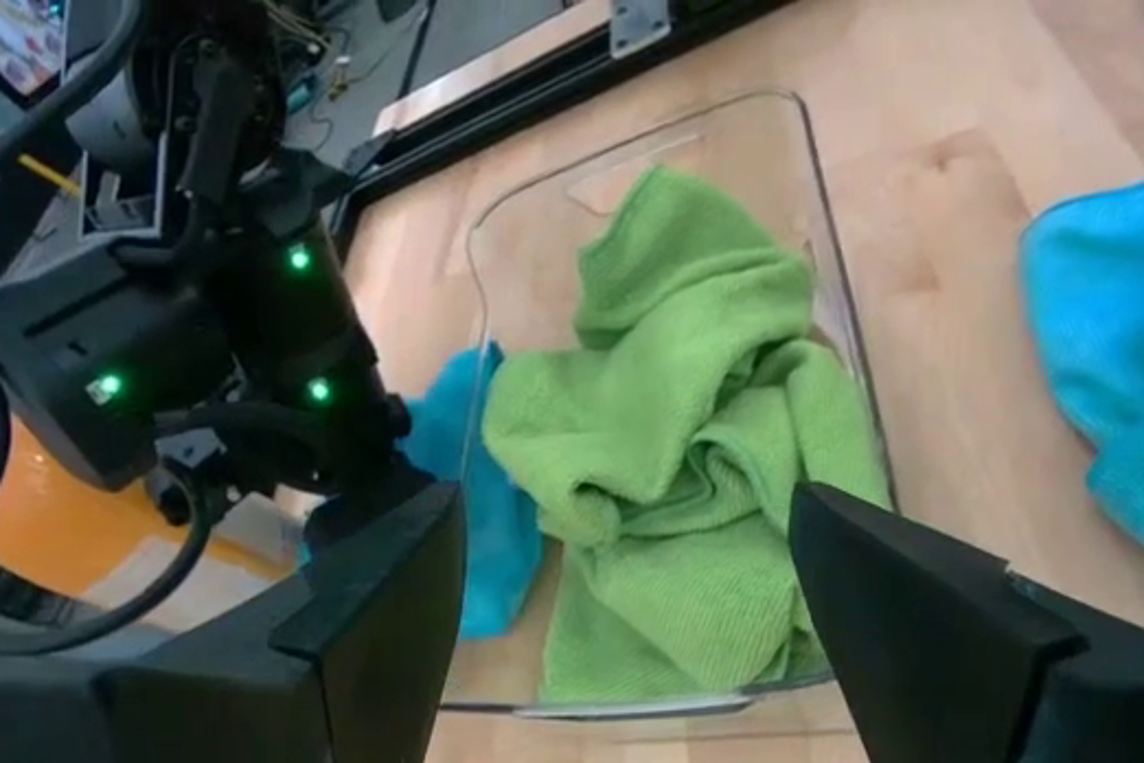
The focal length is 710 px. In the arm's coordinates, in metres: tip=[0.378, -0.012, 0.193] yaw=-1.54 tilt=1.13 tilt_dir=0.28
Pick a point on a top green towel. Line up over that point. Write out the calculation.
Top green towel: at (660, 428)
Going straight down, the gripper lands: below the picture
Gap right in the picture: about -0.035 m
Gap up in the picture: about 0.115 m
Picture right, in the arm's axes = (cos(yaw), sin(yaw)) = (cos(-1.54), sin(-1.54)) = (0.031, -1.000)
Picture up, in the arm's axes = (-sin(yaw), cos(yaw)) = (1.000, 0.031)
Move = gap right * picture right + gap up * picture up = -0.035 * (0.031, -1.000) + 0.115 * (1.000, 0.031) = (0.114, 0.039) m
Goal = tip + move = (0.378, -0.012) + (0.114, 0.039) = (0.492, 0.027) m
Distance to move = sqrt(0.114^2 + 0.039^2) = 0.120 m
Already lined up (within 0.02 m)? 0.120 >= 0.02, so no
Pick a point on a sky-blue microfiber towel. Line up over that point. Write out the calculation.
Sky-blue microfiber towel: at (445, 413)
Going straight down, the gripper lands: below the picture
Gap right in the picture: about -0.165 m
Gap up in the picture: about 0.192 m
Picture right, in the arm's axes = (cos(yaw), sin(yaw)) = (cos(-1.54), sin(-1.54)) = (0.031, -1.000)
Picture up, in the arm's axes = (-sin(yaw), cos(yaw)) = (1.000, 0.031)
Move = gap right * picture right + gap up * picture up = -0.165 * (0.031, -1.000) + 0.192 * (1.000, 0.031) = (0.187, 0.171) m
Goal = tip + move = (0.378, -0.012) + (0.187, 0.171) = (0.565, 0.159) m
Distance to move = sqrt(0.187^2 + 0.171^2) = 0.253 m
Already lined up (within 0.02 m)? 0.253 >= 0.02, so no
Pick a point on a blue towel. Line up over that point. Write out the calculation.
Blue towel: at (1142, 253)
Going straight down, the gripper lands: below the picture
Gap right in the picture: about 0.150 m
Gap up in the picture: about 0.162 m
Picture right, in the arm's axes = (cos(yaw), sin(yaw)) = (cos(-1.54), sin(-1.54)) = (0.031, -1.000)
Picture up, in the arm's axes = (-sin(yaw), cos(yaw)) = (1.000, 0.031)
Move = gap right * picture right + gap up * picture up = 0.150 * (0.031, -1.000) + 0.162 * (1.000, 0.031) = (0.167, -0.145) m
Goal = tip + move = (0.378, -0.012) + (0.167, -0.145) = (0.545, -0.157) m
Distance to move = sqrt(0.167^2 + (-0.145)^2) = 0.221 m
Already lined up (within 0.02 m)? 0.221 >= 0.02, so no
